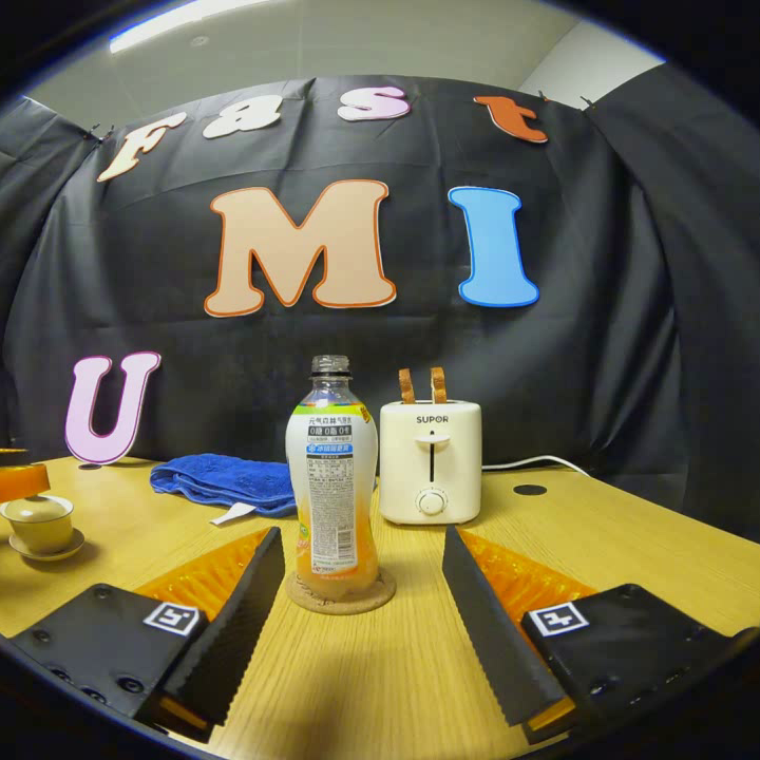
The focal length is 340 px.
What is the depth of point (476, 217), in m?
0.603
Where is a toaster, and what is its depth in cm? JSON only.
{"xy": [429, 431], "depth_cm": 40.1}
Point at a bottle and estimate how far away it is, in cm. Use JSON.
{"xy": [330, 429], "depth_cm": 22.0}
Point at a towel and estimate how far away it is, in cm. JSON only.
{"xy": [217, 478], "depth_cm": 52.6}
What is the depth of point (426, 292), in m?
0.632
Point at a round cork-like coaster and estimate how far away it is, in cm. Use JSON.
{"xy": [377, 594], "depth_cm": 24.3}
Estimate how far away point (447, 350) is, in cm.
65.0
